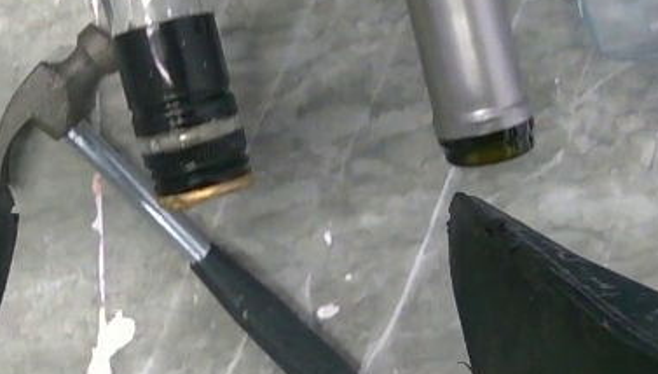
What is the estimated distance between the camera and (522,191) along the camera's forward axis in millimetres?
301

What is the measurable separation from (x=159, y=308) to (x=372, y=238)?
0.08 metres

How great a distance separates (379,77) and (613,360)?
0.20m

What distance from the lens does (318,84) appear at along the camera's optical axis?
275 millimetres

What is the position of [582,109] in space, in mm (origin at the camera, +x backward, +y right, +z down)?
(-299, 97, -31)

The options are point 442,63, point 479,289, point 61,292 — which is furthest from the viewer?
point 61,292

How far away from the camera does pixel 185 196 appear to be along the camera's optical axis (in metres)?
0.20

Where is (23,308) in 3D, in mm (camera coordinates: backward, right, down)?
(-269, -111, 44)

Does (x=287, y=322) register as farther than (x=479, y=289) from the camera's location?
Yes

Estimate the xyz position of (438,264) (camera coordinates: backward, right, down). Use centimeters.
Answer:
(-30.0, 4.2, 2.9)

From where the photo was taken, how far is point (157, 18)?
19.3cm

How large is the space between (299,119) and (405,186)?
4.9cm

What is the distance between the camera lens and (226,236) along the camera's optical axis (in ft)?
0.92

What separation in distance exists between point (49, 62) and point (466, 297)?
0.17m

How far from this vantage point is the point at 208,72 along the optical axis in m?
0.20

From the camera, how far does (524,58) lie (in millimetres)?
290

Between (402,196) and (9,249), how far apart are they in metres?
0.17

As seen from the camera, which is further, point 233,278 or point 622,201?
point 622,201

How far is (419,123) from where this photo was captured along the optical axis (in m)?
0.29

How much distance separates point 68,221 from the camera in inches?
10.45

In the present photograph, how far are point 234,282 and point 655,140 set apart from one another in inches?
6.86

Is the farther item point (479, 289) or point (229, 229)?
point (229, 229)

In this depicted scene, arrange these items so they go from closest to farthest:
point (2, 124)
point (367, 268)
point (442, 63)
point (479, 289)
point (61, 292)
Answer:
point (479, 289)
point (442, 63)
point (2, 124)
point (61, 292)
point (367, 268)
